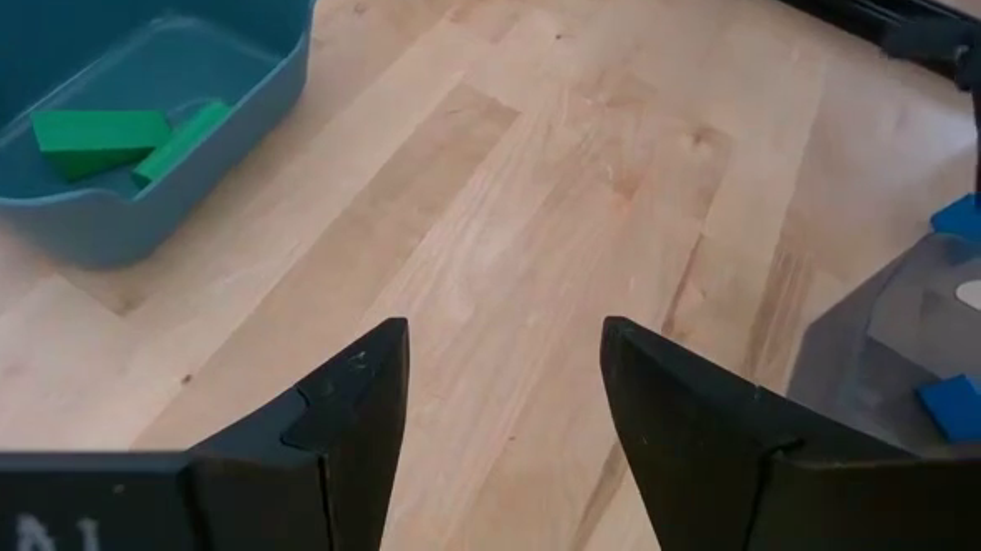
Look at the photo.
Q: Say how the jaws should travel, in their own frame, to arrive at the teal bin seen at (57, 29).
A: 23.3 centimetres to the left, 7.3 centimetres up, 22.9 centimetres forward.
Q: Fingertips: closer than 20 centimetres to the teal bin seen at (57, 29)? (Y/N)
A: N.
